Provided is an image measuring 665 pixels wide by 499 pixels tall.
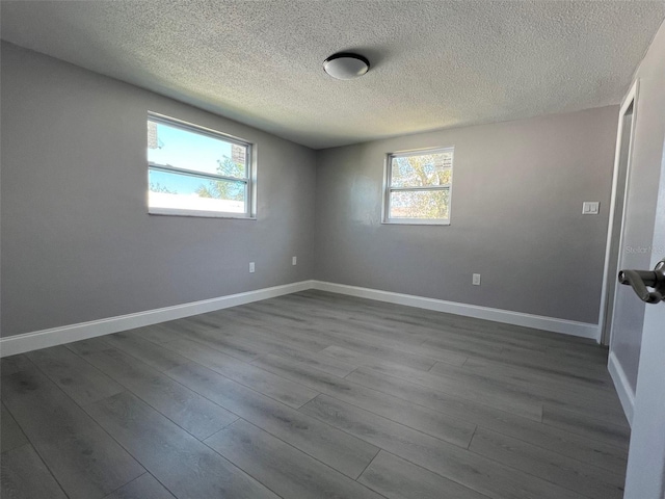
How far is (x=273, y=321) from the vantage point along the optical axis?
3.02m

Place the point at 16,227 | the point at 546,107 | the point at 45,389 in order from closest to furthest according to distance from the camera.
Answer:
the point at 45,389 → the point at 16,227 → the point at 546,107

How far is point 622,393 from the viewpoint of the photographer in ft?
5.61

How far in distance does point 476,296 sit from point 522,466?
2361 millimetres

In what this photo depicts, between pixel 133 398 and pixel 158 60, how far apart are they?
2323 millimetres

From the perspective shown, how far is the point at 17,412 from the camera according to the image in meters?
1.48

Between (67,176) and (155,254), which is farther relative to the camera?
(155,254)

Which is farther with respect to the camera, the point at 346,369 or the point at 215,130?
the point at 215,130

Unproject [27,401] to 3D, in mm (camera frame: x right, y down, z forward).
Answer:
(-1640, 818, 1569)

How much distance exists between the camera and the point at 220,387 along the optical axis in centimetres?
177

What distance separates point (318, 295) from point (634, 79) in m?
3.76

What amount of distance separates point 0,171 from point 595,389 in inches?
166

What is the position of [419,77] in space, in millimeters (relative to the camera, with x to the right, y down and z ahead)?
(687, -1361, 2311)

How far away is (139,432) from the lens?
1.36 meters

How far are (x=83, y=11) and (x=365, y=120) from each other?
240 centimetres

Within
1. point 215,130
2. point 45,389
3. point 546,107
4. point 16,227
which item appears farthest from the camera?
point 215,130

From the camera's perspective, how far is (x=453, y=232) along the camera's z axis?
3.52m

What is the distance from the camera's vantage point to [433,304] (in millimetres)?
3646

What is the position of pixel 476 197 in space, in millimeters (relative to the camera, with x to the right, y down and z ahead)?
(1662, -606, 3371)

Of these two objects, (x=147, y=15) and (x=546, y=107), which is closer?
(x=147, y=15)

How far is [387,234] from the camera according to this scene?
4.02 metres

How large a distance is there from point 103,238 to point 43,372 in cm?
109

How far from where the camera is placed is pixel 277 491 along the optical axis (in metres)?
1.08
